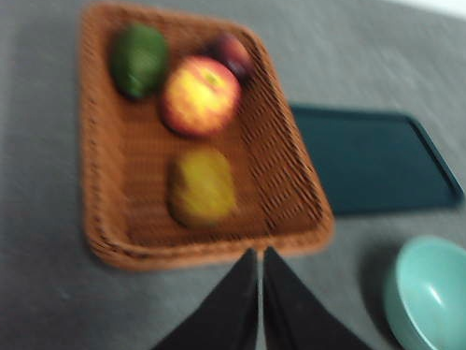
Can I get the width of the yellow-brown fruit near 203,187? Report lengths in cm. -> 5.3 cm
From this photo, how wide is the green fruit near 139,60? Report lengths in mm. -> 53 mm
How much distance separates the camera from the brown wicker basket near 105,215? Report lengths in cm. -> 28.8 cm
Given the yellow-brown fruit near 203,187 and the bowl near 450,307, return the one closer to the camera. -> The yellow-brown fruit
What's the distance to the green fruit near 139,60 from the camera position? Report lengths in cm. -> 39.8 cm
